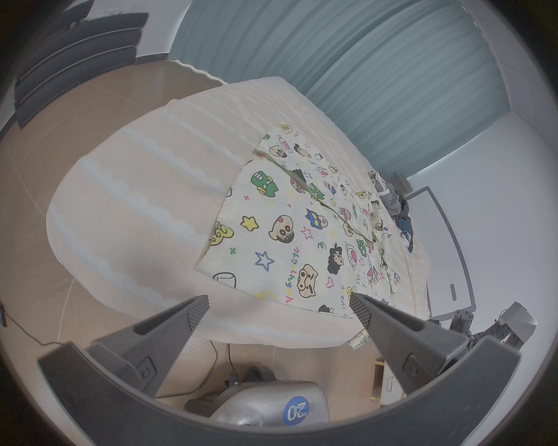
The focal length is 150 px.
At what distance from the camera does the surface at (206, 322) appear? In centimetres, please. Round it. 14 centimetres
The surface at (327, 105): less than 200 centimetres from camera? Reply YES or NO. YES
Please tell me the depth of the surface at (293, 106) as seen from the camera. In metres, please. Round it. 0.60 metres
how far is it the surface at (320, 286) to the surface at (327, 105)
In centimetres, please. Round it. 164 centimetres
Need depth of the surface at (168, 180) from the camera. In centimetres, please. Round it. 15 centimetres
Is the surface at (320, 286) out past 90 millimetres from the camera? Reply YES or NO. YES
